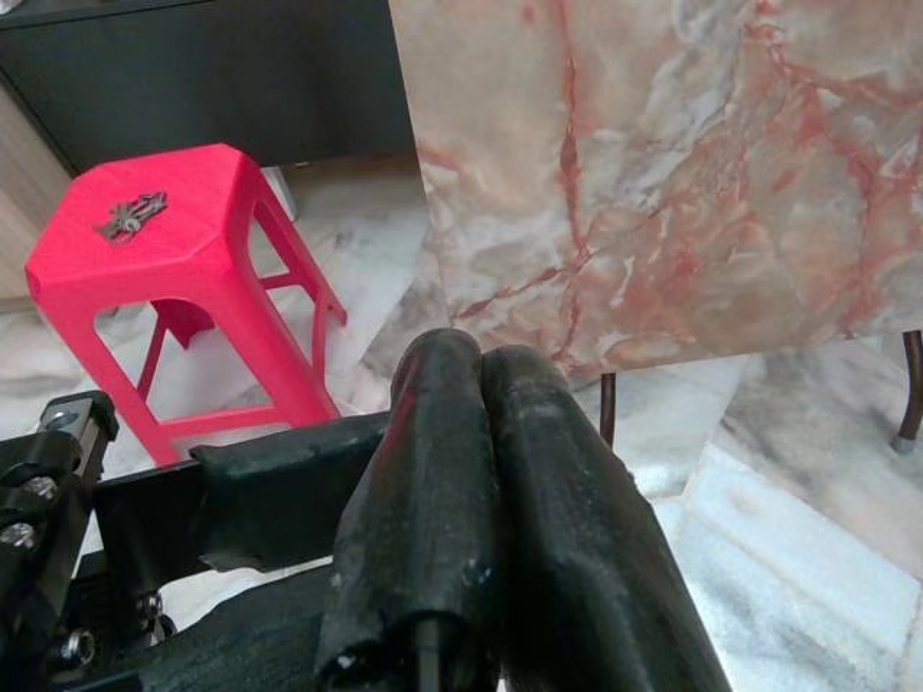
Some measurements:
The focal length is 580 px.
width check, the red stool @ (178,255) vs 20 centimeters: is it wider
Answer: yes
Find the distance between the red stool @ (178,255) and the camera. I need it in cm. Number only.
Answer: 74.6
